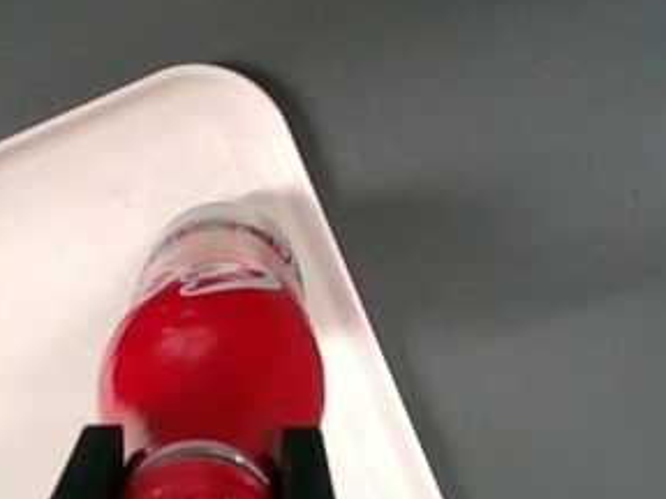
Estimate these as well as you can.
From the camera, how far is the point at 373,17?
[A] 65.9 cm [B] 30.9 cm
B
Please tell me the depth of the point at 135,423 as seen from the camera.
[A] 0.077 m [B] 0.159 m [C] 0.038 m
B
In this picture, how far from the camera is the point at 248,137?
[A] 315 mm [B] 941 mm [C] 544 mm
A
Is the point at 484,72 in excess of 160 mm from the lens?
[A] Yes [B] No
A
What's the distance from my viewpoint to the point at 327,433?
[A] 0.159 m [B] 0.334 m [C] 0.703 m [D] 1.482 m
B
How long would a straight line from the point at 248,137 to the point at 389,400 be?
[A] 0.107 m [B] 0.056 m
A
